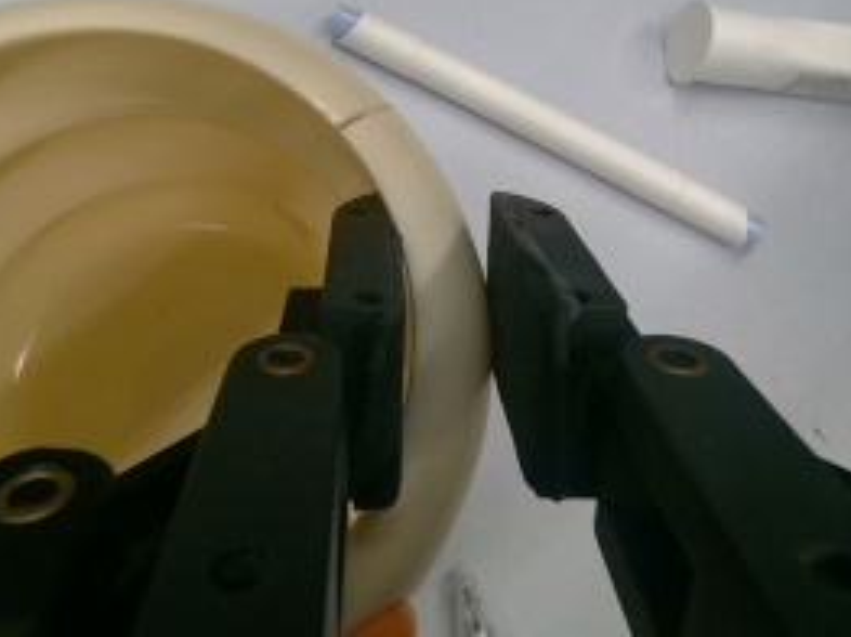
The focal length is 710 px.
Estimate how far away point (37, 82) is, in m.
0.121
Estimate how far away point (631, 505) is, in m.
0.073
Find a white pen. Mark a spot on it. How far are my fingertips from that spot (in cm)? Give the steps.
Where the fingertips would meet: at (460, 287), depth ≈ 11.2 cm
White pen: at (368, 37), depth ≈ 21.1 cm
Ahead = object depth - fingertip depth = 21.1 - 11.2 = 9.9 cm
Right of the fingertips ≈ -1.8 cm
Down from the fingertips ≈ -6.9 cm
Straight-line distance = √(ahead² + right² + down²) = √(9.9² + (-1.8)² + (-6.9)²) = 12.2 cm
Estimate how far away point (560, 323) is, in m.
0.080
